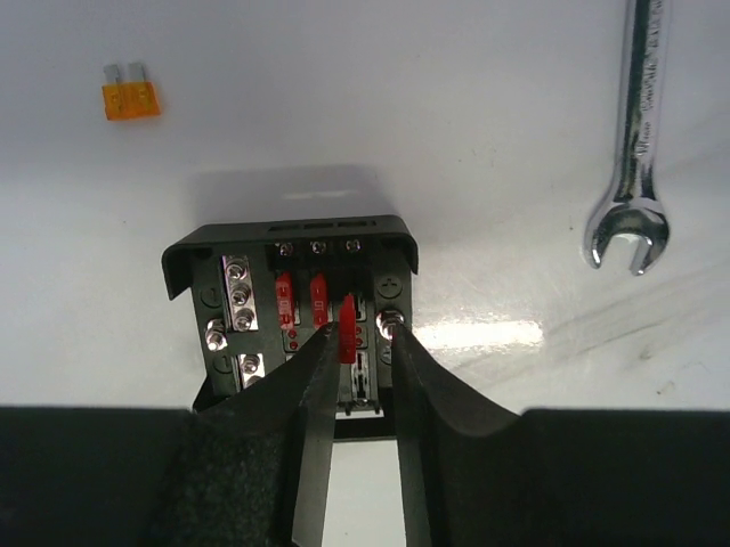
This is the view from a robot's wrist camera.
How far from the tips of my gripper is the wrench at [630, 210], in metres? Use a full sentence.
The gap between the jaw tips and the wrench at [630, 210] is about 0.125 m.

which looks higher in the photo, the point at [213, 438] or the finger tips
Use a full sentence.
In the photo, the finger tips appear higher than the point at [213, 438].

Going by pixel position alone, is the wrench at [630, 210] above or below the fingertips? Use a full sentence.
The wrench at [630, 210] appears above the fingertips in the photo.

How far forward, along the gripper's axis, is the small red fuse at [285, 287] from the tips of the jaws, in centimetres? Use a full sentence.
Along the tool axis, the small red fuse at [285, 287] sits beyond the tool tip by 1.6 cm.

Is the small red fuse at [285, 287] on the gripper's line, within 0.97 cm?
no

